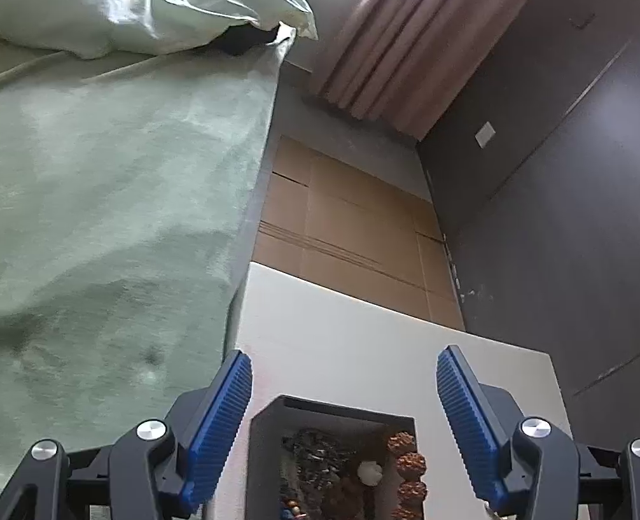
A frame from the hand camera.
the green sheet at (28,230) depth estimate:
0.259 metres
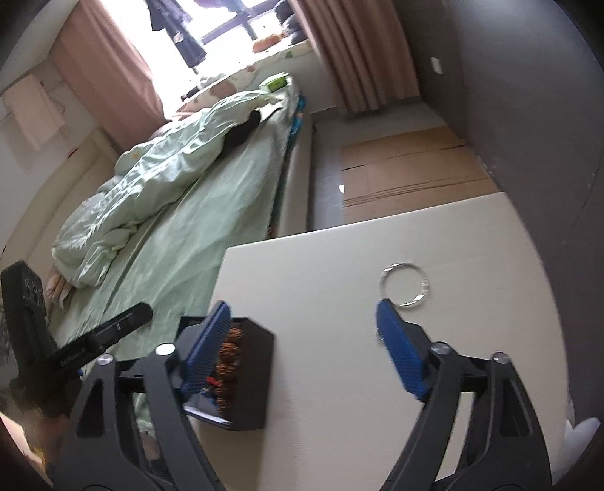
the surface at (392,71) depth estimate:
1.125 metres
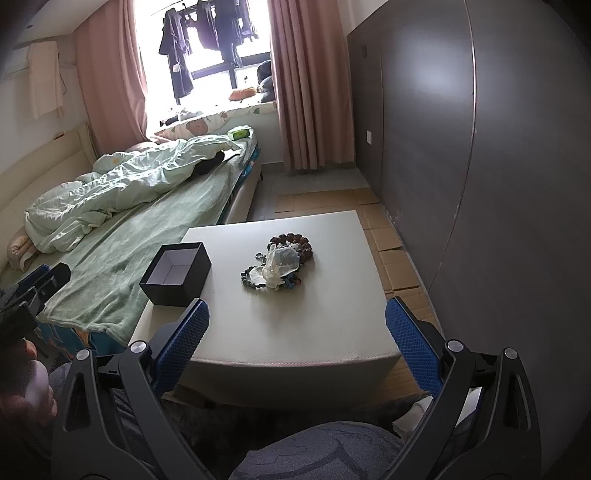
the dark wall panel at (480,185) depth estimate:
0.442 metres
